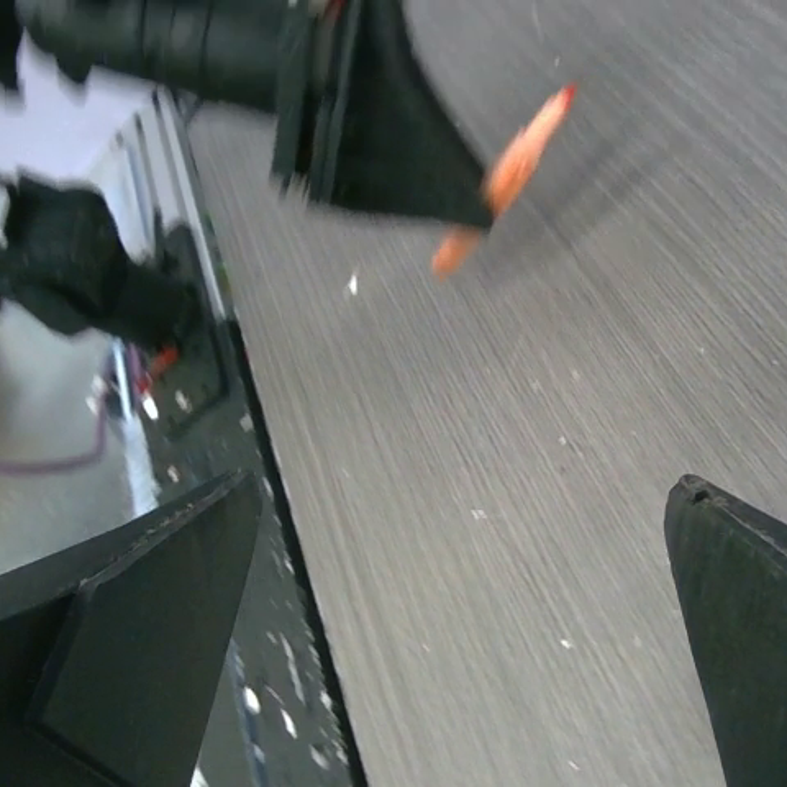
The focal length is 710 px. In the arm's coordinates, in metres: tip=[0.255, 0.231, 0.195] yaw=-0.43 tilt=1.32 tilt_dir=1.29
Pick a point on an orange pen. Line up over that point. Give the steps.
Orange pen: pixel (515, 164)
Going straight down, the gripper lands at: (678, 595)
Offset right in the image ≈ -0.035 m
Offset up in the image ≈ 0.191 m
Image right, in the arm's axes = (cos(yaw), sin(yaw)) = (cos(-0.43), sin(-0.43)) = (0.909, -0.417)
Image up, in the arm's axes = (-sin(yaw), cos(yaw)) = (0.417, 0.909)
Move = offset right * image right + offset up * image up = -0.035 * (0.909, -0.417) + 0.191 * (0.417, 0.909) = (0.048, 0.188) m
Target = tip + move = (0.255, 0.231) + (0.048, 0.188) = (0.303, 0.419) m
Length of the move = sqrt(0.048^2 + 0.188^2) = 0.194 m
Lined up already (within 0.02 m)? 0.194 >= 0.02, so no
